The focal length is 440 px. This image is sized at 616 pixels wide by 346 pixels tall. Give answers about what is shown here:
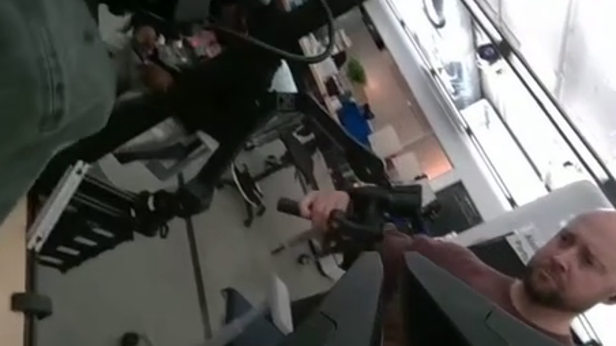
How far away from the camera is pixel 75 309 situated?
179.0cm

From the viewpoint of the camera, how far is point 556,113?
2.716m

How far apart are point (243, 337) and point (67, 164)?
0.999 m

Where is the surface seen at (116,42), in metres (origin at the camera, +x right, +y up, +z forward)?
(-0.715, 0.487, 1.732)

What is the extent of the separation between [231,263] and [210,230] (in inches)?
10.59

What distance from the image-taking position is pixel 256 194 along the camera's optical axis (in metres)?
3.976

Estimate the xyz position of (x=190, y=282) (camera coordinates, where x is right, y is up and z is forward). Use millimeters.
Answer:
(-671, -631, 2566)

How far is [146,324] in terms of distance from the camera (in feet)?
6.837

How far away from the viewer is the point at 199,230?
2.959 meters

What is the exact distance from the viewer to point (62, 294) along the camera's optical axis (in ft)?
5.811

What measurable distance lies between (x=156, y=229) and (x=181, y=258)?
174.1 cm

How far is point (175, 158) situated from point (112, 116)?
4.502ft

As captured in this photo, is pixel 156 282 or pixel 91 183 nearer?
pixel 91 183

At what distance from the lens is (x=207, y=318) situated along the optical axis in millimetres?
2537

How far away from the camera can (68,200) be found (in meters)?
0.741

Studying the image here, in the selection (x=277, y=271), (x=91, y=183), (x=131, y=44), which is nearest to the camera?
(x=91, y=183)

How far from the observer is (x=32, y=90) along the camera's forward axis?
280 mm

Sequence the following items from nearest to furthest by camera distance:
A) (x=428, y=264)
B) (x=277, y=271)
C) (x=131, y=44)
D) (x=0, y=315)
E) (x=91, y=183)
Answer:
(x=428, y=264)
(x=0, y=315)
(x=91, y=183)
(x=131, y=44)
(x=277, y=271)

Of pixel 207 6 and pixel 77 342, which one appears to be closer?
pixel 207 6

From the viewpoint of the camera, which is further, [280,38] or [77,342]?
[77,342]

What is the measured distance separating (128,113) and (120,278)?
1.625m

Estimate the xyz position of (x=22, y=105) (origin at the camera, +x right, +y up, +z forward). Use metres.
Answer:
(-0.173, 0.041, 0.284)

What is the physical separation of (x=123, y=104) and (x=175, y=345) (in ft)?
5.898
